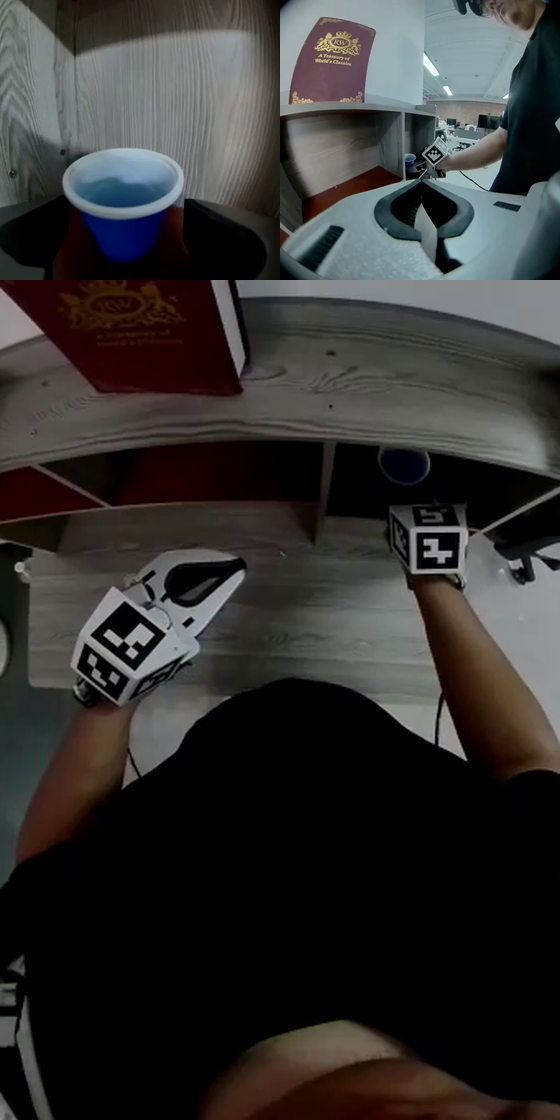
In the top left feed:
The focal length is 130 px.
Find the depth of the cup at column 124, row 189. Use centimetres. 9.5 cm
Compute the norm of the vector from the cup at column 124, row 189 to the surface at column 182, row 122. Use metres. 0.079 m
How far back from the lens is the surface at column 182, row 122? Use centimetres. 12.4 cm
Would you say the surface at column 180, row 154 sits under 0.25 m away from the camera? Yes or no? yes
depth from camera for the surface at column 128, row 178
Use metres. 0.094 m
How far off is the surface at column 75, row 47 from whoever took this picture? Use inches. 5.5 in
